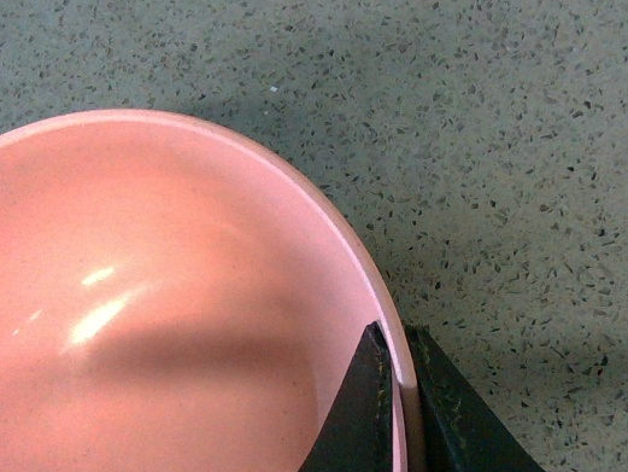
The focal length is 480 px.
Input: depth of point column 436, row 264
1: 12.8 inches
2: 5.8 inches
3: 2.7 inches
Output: 2
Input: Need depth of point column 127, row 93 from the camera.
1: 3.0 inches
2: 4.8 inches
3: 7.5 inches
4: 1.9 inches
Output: 3
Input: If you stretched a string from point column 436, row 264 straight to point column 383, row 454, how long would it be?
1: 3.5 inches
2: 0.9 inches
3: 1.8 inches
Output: 1
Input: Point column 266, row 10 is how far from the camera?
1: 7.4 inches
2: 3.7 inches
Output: 1
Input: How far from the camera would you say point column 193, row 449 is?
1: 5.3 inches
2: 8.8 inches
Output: 1
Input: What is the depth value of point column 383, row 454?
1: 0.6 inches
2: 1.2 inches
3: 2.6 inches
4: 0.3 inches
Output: 3
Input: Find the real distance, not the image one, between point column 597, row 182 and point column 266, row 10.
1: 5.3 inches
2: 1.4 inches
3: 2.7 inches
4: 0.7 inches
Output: 1
